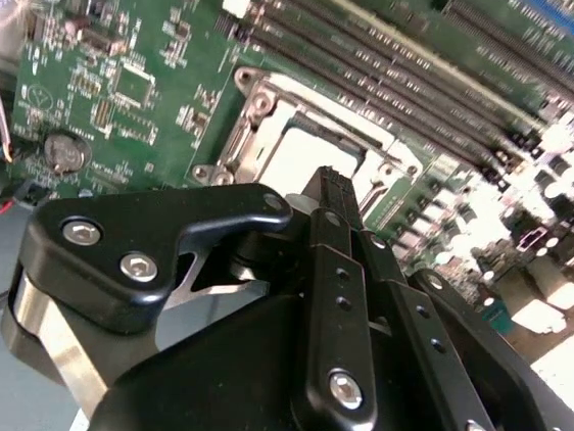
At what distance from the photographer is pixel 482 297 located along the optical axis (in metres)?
0.238

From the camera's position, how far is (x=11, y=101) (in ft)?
0.693

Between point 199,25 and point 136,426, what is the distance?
0.166 meters

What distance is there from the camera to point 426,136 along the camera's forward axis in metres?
0.192

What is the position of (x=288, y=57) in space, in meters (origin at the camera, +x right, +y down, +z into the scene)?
(0.001, -0.069, 0.176)

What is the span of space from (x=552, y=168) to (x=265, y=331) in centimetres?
18.9

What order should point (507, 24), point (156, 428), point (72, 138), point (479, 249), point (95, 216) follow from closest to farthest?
1. point (156, 428)
2. point (95, 216)
3. point (507, 24)
4. point (72, 138)
5. point (479, 249)

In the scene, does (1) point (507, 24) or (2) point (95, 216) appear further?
(1) point (507, 24)

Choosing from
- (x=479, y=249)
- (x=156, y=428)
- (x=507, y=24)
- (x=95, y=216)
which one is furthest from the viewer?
(x=479, y=249)

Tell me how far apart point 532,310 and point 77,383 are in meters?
0.224

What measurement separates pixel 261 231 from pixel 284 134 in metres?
0.094

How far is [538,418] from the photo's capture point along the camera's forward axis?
0.266 ft

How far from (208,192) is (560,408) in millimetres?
97

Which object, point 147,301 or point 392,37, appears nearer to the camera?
point 147,301

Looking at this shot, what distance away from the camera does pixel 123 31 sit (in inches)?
7.04

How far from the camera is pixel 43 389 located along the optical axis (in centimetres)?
16.2

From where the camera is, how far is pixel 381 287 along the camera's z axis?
0.343 feet

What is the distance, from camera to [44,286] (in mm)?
71

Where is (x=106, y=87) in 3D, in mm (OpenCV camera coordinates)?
(-86, -61, 193)

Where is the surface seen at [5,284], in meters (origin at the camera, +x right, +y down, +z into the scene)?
(-0.131, 0.032, 0.187)

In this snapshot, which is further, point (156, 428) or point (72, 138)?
point (72, 138)

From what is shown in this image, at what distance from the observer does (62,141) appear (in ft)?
0.668

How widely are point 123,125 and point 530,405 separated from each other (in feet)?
0.652
